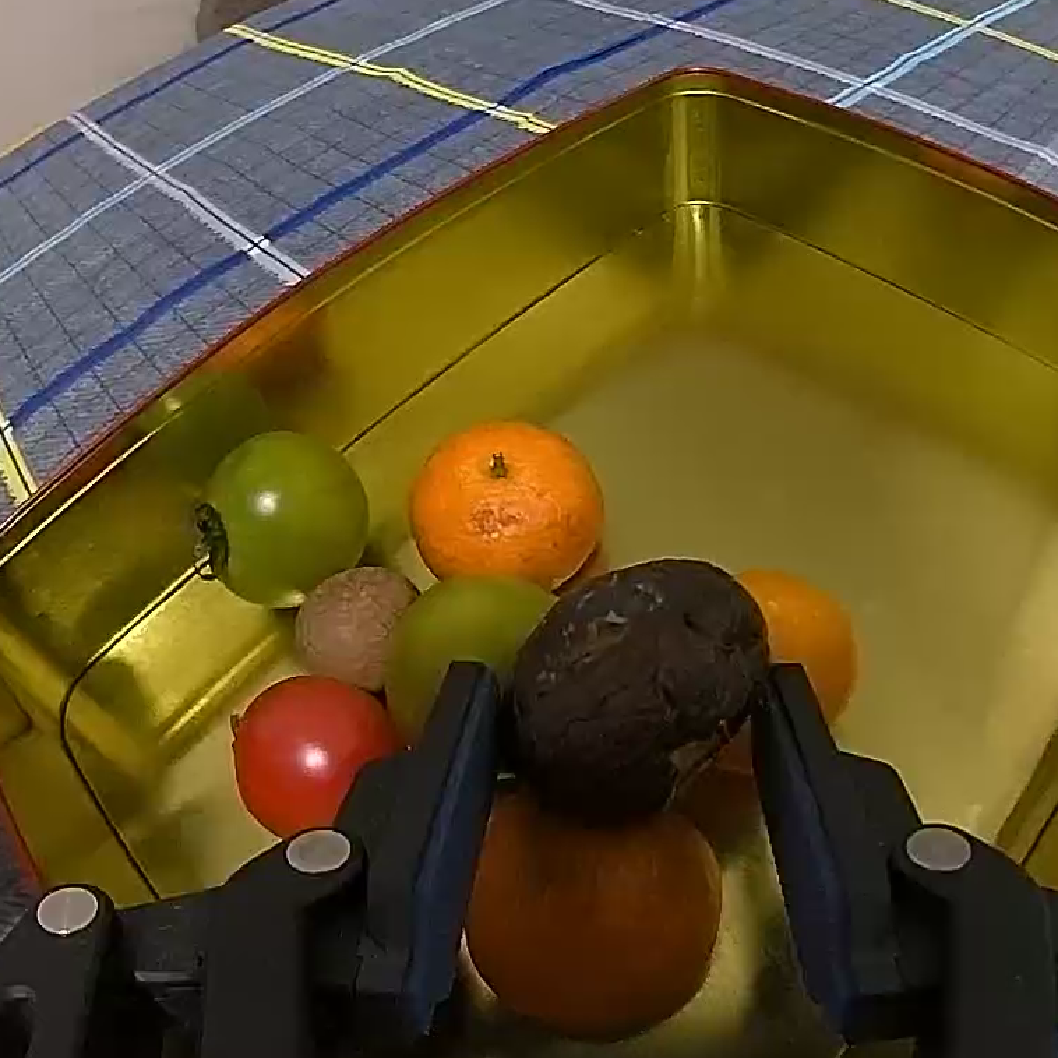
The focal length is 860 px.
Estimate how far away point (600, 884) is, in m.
0.108
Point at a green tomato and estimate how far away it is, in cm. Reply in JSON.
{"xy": [284, 518], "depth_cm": 15.5}
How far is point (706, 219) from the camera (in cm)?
24.8
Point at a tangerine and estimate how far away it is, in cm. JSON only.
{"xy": [507, 504], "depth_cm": 15.8}
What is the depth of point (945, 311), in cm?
22.0
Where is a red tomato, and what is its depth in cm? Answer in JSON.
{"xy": [309, 755], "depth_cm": 13.0}
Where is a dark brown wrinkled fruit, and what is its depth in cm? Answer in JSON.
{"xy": [637, 686], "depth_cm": 10.1}
